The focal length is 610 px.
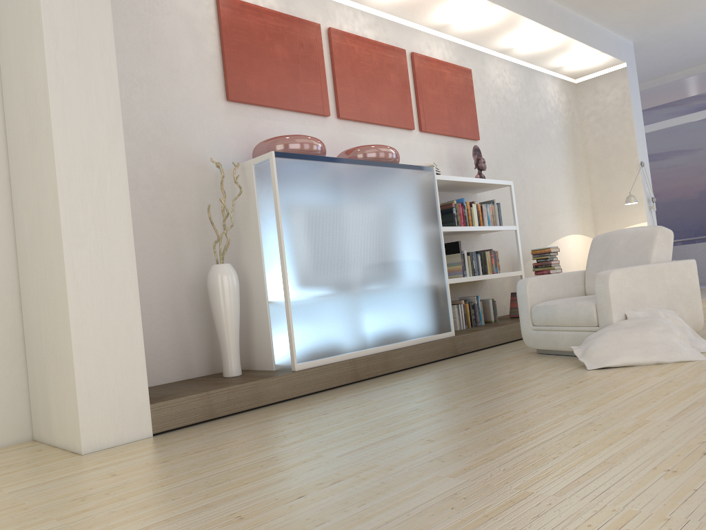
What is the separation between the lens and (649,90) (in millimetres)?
10642

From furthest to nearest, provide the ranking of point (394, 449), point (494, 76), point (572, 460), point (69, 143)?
1. point (494, 76)
2. point (69, 143)
3. point (394, 449)
4. point (572, 460)

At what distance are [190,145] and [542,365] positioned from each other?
2.81 meters

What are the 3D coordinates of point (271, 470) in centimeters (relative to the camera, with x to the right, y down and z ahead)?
(-30, 76, 226)

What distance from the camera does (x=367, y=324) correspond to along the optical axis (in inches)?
169

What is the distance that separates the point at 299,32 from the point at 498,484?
13.7 feet

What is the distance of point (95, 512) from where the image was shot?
6.55 ft

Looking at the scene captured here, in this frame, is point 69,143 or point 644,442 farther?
point 69,143

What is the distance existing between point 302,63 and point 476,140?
2.49 meters

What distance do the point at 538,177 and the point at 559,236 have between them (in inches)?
32.9

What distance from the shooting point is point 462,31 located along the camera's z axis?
21.4ft

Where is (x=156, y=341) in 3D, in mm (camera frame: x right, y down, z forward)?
(-1258, 489, 3922)

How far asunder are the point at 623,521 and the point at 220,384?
2.54 metres

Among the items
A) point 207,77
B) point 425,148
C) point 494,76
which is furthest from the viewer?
point 494,76

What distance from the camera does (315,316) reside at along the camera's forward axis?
3977 millimetres

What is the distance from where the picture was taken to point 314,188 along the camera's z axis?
4093 millimetres

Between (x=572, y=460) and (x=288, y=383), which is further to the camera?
(x=288, y=383)

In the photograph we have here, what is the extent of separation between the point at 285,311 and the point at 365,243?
85cm

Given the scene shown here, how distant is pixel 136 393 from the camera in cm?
307

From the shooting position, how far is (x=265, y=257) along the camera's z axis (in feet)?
13.1

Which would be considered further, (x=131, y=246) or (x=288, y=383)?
(x=288, y=383)

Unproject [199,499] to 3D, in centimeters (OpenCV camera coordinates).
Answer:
(-51, 77, 201)

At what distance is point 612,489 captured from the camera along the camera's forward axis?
1692 mm
